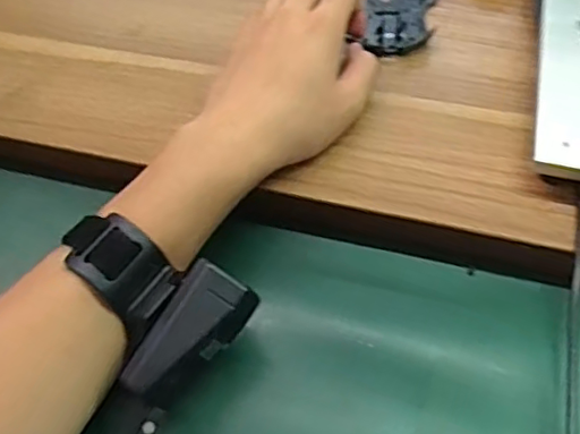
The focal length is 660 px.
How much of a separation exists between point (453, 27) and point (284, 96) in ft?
0.53

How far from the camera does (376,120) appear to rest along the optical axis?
1.338ft

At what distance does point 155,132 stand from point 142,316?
15.4 cm

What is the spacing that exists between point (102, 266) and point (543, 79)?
0.893 feet

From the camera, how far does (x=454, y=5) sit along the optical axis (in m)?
0.48

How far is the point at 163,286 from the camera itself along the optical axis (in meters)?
0.33

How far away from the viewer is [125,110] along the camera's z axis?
0.43 metres

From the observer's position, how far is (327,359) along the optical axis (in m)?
0.35

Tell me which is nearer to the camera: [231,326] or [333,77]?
[231,326]

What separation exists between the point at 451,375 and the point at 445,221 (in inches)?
3.19

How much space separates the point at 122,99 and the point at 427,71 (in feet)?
0.67

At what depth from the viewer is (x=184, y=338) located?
31.1 centimetres

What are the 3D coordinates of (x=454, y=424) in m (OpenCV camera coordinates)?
(0.080, 0.101, 0.339)

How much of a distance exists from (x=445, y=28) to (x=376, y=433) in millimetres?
274

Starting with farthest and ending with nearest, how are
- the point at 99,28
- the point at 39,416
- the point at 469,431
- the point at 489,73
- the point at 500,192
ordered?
the point at 99,28 > the point at 489,73 > the point at 500,192 > the point at 469,431 > the point at 39,416

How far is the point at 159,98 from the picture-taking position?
437mm

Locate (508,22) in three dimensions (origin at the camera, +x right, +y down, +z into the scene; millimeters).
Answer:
(154, -138, 464)

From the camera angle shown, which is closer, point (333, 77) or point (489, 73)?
point (333, 77)

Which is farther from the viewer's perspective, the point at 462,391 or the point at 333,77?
the point at 333,77

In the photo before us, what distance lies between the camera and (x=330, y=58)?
38.6 cm

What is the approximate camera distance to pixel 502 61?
0.44 metres

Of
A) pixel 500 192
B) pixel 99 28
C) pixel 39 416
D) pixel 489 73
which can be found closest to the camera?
pixel 39 416

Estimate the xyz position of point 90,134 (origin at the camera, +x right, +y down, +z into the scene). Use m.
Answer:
(-0.132, -0.055, 0.426)
